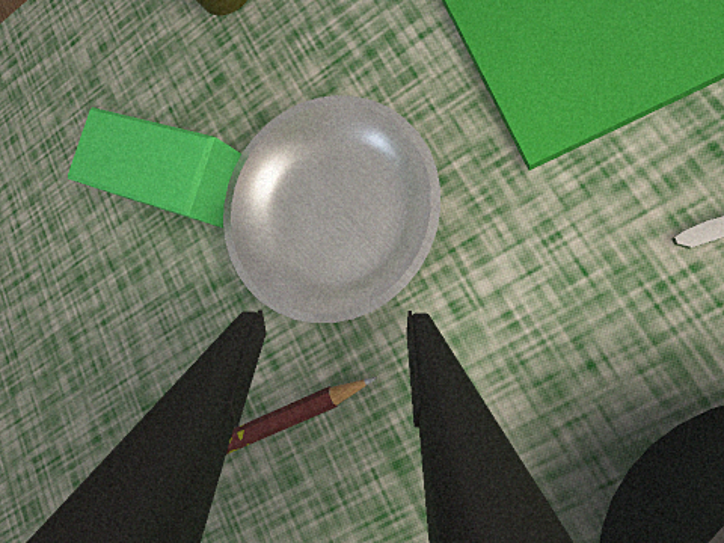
closest to cam between the tile @ x=596, y=62 and the spot at x=94, y=134?
a. the tile @ x=596, y=62
b. the spot at x=94, y=134

a. the tile @ x=596, y=62

How far is it from the spot at x=64, y=344 over to the tile @ x=596, y=62?
a. 4.4 in
b. 8.9 in

b. 8.9 in

Give the depth of the pencil @ x=293, y=414 relative to the camera.
a. 2.8 in
b. 5.9 in

b. 5.9 in

distance camera the block @ x=156, y=165
a. 6.0 in
b. 11.5 in
c. 3.1 in

a. 6.0 in

Need depth of the bowl @ x=332, y=208 from the camera.
a. 2.5 in
b. 6.2 in
c. 3.9 in
d. 9.7 in

b. 6.2 in

Estimate the camera's range to the spot at x=587, y=270.
a. 5.2 in
b. 3.3 in
c. 2.1 in
d. 8.2 in

a. 5.2 in

From where this photo was taken, how far away is the spot at x=64, y=344?
a. 7.6 in
b. 14.5 in

a. 7.6 in

